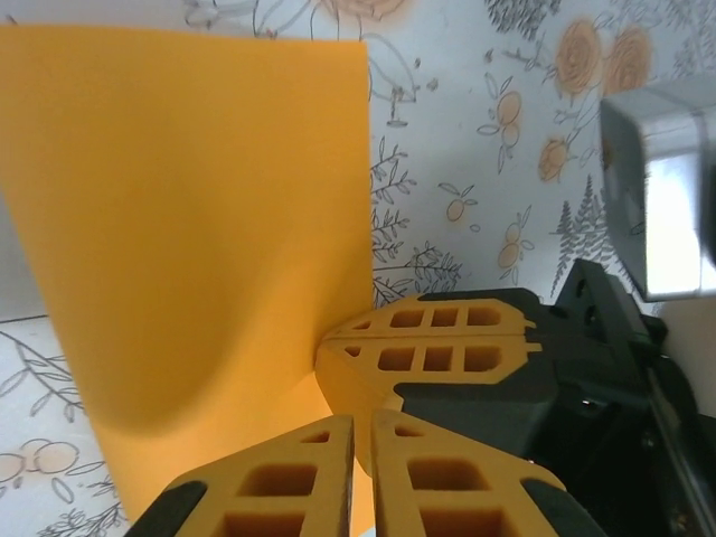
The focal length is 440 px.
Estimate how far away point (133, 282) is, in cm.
10.0
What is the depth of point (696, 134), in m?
0.078
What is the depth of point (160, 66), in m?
0.090
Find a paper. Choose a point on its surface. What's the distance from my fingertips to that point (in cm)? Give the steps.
Where the fingertips would meet: pixel (362, 432), depth ≈ 9.3 cm
Paper: pixel (185, 172), depth ≈ 9.9 cm
Forward = object depth - fingertip depth = 9.9 - 9.3 = 0.6 cm
Right of the fingertips ≈ -4.0 cm
Down from the fingertips ≈ -5.7 cm
Straight-line distance = √(forward² + right² + down²) = √(0.6² + (-4.0)² + (-5.7)²) = 7.0 cm
